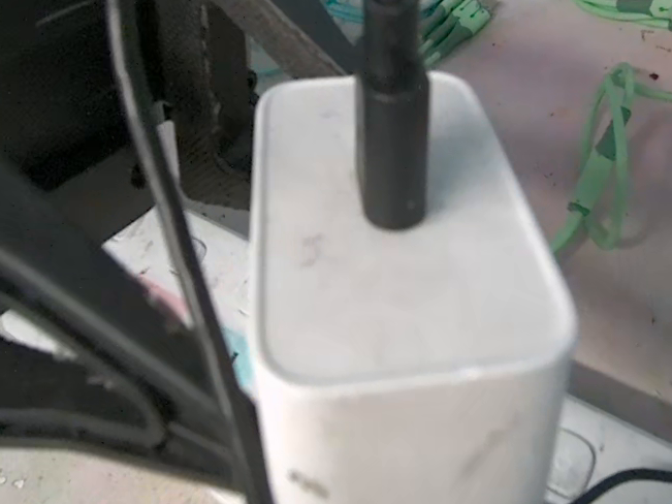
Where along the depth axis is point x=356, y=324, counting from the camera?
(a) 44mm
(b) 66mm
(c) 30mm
(b)
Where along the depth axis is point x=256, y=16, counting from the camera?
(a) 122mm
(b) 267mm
(a)
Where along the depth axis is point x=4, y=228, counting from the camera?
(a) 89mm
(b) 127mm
(a)
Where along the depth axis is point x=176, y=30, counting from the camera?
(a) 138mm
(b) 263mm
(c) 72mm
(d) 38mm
(a)
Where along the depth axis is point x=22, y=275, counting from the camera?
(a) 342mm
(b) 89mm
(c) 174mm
(b)
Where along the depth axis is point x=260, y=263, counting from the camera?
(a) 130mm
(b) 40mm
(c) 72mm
(c)
